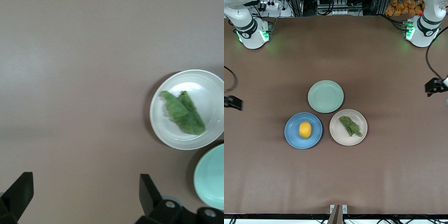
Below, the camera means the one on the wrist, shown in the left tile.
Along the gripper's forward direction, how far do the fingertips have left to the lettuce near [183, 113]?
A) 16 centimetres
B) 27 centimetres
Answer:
B
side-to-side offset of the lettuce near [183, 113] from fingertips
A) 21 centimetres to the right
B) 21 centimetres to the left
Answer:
A
